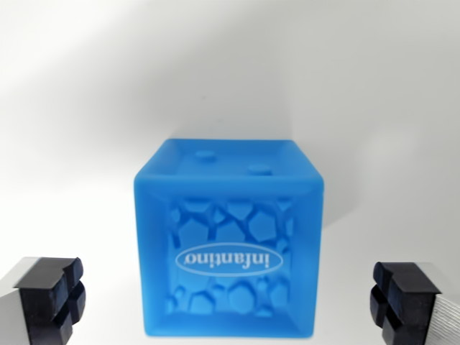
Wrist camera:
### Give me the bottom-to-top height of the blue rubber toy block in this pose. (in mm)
52 millimeters

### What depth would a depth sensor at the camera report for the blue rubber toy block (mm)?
108 millimeters

